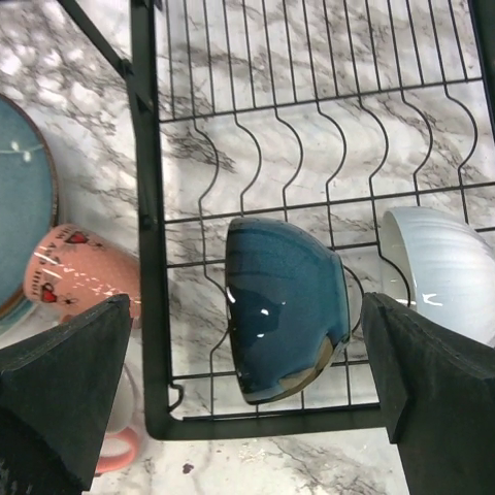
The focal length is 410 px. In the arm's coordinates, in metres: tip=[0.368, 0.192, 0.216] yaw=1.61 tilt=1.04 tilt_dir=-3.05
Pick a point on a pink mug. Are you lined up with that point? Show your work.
Pink mug: pixel (76, 268)
Going straight down, the gripper lands at: (265, 308)
Error right in the image ≈ -0.147 m
Error up in the image ≈ 0.033 m
Image right, in the arm's axes = (cos(yaw), sin(yaw)) = (cos(1.61), sin(1.61)) = (-0.039, 0.999)
Image up, in the arm's axes = (-sin(yaw), cos(yaw)) = (-0.999, -0.039)
Move = error right · image right + error up · image up = -0.147 · (-0.039, 0.999) + 0.033 · (-0.999, -0.039) = (-0.027, -0.148) m
New position = tip + move = (0.368, 0.192) + (-0.027, -0.148) = (0.341, 0.044) m
Length of the move = √((-0.027)² + (-0.148)²) = 0.150 m
Lined up (within 0.02 m)? 0.150 ≥ 0.02, so no
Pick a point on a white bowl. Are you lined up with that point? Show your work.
White bowl: pixel (461, 281)
Going straight down, the gripper lands at: (265, 308)
Error right in the image ≈ 0.106 m
Error up in the image ≈ 0.013 m
Image right, in the arm's axes = (cos(yaw), sin(yaw)) = (cos(1.61), sin(1.61)) = (-0.039, 0.999)
Image up, in the arm's axes = (-sin(yaw), cos(yaw)) = (-0.999, -0.039)
Move = error right · image right + error up · image up = 0.106 · (-0.039, 0.999) + 0.013 · (-0.999, -0.039) = (-0.017, 0.105) m
New position = tip + move = (0.368, 0.192) + (-0.017, 0.105) = (0.351, 0.297) m
Length of the move = √((-0.017)² + 0.105²) = 0.106 m
Lined up (within 0.02 m)? 0.106 ≥ 0.02, so no
